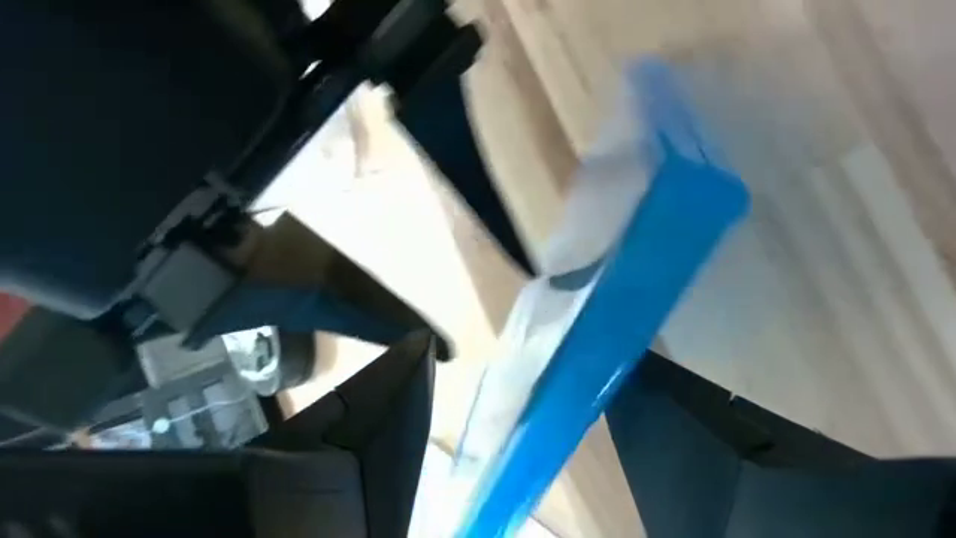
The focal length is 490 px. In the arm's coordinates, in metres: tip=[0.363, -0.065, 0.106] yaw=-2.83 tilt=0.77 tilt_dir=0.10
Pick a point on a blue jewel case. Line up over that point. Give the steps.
Blue jewel case: pixel (599, 344)
Spot straight below the gripper: (693, 285)
Gap right in the picture ≈ 0.024 m, after correcting for the viewing angle (in raw pixels, the point is left of the landing spot)
Gap up in the picture ≈ 0.011 m, after correcting for the viewing angle (in raw pixels, the point is below the landing spot)
Picture right, in the arm's axes = (cos(yaw), sin(yaw)) = (cos(-2.83), sin(-2.83)) = (-0.952, -0.307)
Picture up, in the arm's axes = (-sin(yaw), cos(yaw)) = (0.307, -0.952)
Move = gap right * picture right + gap up * picture up = 0.024 * (-0.952, -0.307) + 0.011 * (0.307, -0.952) = (-0.019, -0.018) m
Goal = tip + move = (0.363, -0.065) + (-0.019, -0.018) = (0.344, -0.083) m
Distance to move = sqrt((-0.019)^2 + (-0.018)^2) = 0.026 m
Lined up before the move (within 0.02 m)? 0.026 >= 0.02, so no
